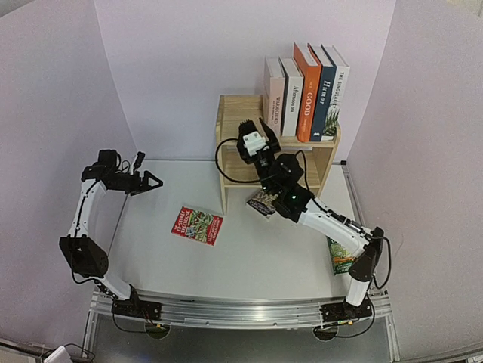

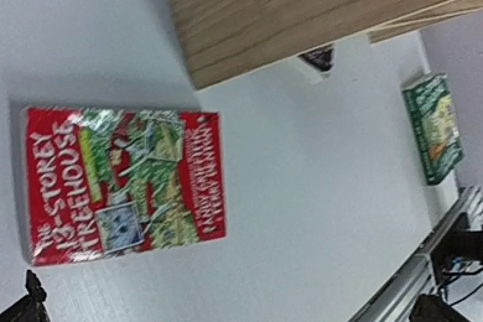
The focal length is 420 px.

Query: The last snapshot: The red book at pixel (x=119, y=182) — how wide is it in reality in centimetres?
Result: 12.7
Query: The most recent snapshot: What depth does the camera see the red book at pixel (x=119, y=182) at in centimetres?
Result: 35.7
